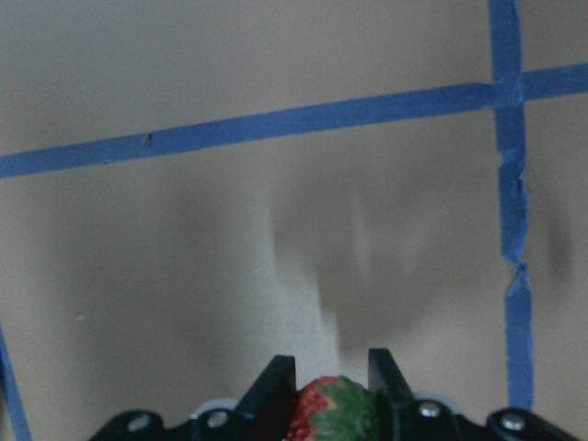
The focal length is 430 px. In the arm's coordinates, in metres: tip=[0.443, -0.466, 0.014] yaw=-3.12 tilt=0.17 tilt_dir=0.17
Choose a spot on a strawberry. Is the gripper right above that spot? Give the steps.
Strawberry: pixel (332, 411)
Going straight down, the gripper lands at: (327, 375)
Offset right in the picture ≈ 0.005 m
Offset up in the picture ≈ 0.008 m (as if seen from straight overhead; perspective puts the point's pixel below the landing spot)
Picture right, in the arm's axes = (cos(yaw), sin(yaw)) = (cos(-3.12), sin(-3.12)) = (-1.000, -0.022)
Picture up, in the arm's axes = (-sin(yaw), cos(yaw)) = (0.022, -1.000)
Move = offset right × picture right + offset up × picture up = 0.005 × (-1.000, -0.022) + 0.008 × (0.022, -1.000) = (-0.005, -0.008) m
Goal = tip + move = (0.443, -0.466) + (-0.005, -0.008) = (0.438, -0.474) m
Length of the move = √((-0.005)² + (-0.008)²) = 0.009 m
Lined up (within 0.02 m)? 0.009 < 0.02, so yes
